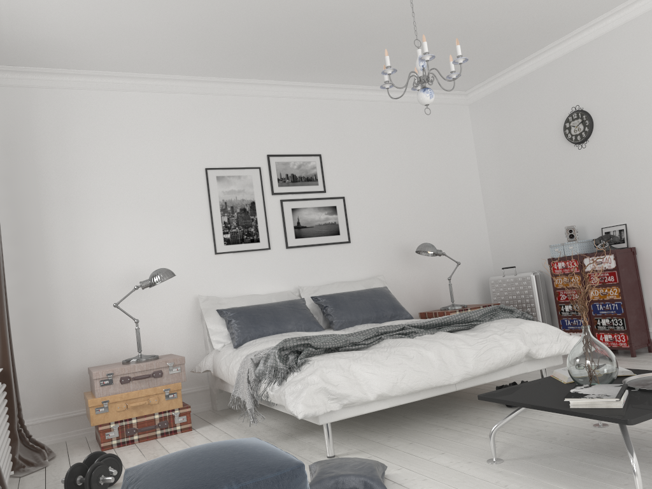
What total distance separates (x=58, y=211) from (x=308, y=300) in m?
2.29

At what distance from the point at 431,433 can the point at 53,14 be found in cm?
371

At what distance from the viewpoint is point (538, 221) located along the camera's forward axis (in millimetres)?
5997

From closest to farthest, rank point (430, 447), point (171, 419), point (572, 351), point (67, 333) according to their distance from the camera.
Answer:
point (572, 351), point (430, 447), point (171, 419), point (67, 333)

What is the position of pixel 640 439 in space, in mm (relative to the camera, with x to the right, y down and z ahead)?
(1527, 946, 2738)

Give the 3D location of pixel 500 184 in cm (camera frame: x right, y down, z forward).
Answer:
(199, -69, 644)

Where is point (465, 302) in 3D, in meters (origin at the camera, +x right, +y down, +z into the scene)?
(1.59, 0.65, 6.41)

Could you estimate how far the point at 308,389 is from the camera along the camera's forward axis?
2908 mm

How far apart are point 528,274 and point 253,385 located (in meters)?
3.53

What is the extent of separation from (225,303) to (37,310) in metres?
1.48

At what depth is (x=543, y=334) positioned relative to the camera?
3.74 metres

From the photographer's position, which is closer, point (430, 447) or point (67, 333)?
point (430, 447)

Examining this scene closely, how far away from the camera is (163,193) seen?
5059mm

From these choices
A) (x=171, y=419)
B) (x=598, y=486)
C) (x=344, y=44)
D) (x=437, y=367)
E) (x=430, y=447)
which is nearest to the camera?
(x=598, y=486)

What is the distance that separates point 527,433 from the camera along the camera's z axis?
307 cm

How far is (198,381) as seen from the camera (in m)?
4.98

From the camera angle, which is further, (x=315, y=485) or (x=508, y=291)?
(x=508, y=291)

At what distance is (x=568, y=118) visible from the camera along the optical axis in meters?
5.53

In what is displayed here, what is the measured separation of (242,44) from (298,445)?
3209 mm

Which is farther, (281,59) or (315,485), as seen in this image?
(281,59)

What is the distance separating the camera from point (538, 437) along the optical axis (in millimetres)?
2969

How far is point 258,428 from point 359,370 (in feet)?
4.11

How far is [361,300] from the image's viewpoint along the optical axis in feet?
16.9
